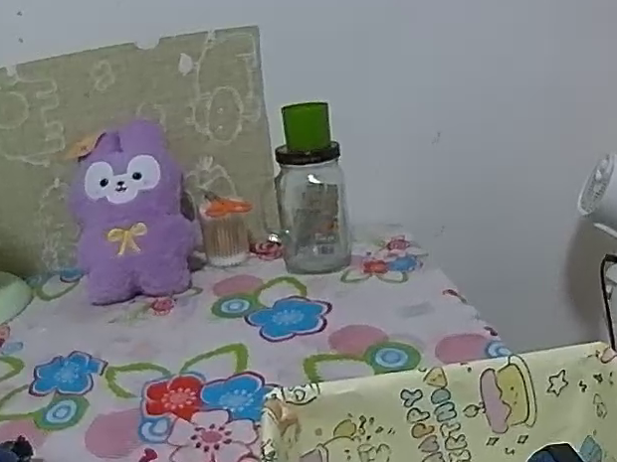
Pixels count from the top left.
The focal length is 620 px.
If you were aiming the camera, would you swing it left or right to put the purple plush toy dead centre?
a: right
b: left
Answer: b
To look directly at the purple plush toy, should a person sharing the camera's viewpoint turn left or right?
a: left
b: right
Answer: a
